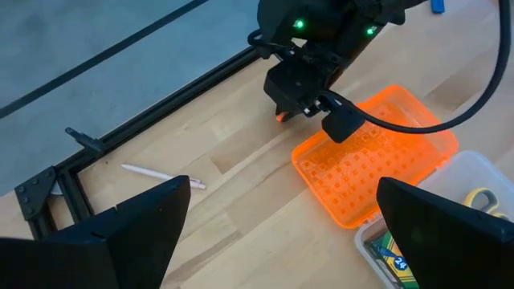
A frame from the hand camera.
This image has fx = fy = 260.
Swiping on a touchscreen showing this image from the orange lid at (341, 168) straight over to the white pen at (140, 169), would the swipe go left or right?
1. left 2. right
1.
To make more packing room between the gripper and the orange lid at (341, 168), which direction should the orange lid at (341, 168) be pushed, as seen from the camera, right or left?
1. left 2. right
2.
